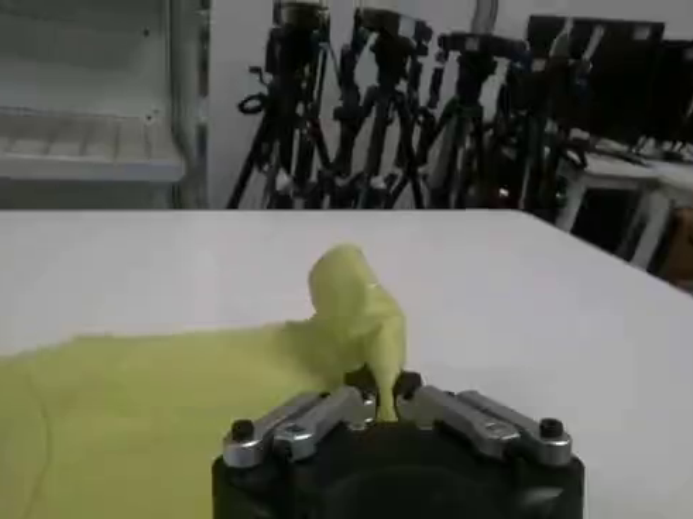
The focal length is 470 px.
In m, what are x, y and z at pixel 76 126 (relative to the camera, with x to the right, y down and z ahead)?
(-0.606, -0.299, 1.054)

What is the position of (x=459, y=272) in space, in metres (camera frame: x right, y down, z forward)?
(0.121, 0.015, 0.497)

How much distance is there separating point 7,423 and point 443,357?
0.267 metres

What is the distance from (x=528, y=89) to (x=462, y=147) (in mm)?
368

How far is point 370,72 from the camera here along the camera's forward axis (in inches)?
50.03

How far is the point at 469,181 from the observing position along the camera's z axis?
1332 millimetres

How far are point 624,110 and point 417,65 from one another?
2.331 ft

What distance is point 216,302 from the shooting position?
1.220ft

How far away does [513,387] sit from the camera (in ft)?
1.068

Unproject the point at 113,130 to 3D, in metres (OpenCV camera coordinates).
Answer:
(-0.532, -0.295, 1.072)

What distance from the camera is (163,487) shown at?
0.214 m

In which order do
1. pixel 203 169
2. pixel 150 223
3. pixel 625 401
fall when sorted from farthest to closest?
pixel 203 169
pixel 150 223
pixel 625 401

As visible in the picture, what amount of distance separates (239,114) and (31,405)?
4.303 ft

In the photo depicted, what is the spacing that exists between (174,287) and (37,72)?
101.8cm

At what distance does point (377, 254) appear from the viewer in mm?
508

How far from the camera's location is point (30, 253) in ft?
1.306

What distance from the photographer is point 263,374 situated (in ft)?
0.934

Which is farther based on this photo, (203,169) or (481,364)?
(203,169)

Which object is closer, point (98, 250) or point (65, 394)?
point (65, 394)

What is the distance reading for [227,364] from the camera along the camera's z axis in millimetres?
288

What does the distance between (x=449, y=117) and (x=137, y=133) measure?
858 millimetres

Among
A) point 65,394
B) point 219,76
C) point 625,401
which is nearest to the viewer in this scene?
point 65,394

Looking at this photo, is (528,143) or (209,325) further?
(528,143)
